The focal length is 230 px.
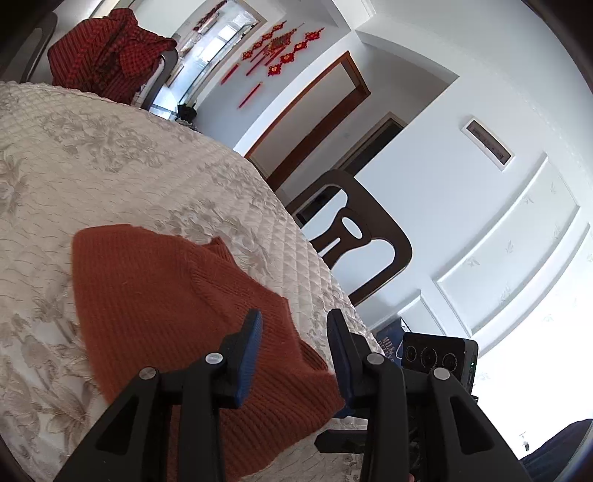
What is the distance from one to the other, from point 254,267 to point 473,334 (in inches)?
56.26

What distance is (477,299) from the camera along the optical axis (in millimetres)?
1001

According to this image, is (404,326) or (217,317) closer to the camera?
(217,317)

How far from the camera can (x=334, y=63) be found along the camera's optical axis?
167.8 cm

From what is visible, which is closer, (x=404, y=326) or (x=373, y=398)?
(x=373, y=398)

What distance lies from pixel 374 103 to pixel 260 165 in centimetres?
164.3

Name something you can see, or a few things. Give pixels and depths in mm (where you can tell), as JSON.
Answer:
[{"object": "rust-orange knit garment", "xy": [178, 319], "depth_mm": 137}, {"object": "red checked garment", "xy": [108, 51]}, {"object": "dark wooden chair", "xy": [356, 237], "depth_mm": 669}]

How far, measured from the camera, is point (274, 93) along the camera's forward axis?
5.910 ft

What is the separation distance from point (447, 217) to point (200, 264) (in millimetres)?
1383

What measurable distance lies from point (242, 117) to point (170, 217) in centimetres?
226.5

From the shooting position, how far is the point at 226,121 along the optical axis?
2.143 metres

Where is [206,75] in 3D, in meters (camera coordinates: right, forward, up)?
(-1.198, 2.308, 2.499)

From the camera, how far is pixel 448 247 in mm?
1115

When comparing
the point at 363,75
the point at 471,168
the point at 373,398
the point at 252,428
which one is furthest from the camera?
the point at 363,75

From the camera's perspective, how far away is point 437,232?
114.9 cm

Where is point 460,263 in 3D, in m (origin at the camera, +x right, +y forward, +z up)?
(0.982, 1.070, -0.052)

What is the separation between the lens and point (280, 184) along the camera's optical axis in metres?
2.862

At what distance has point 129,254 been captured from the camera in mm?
144
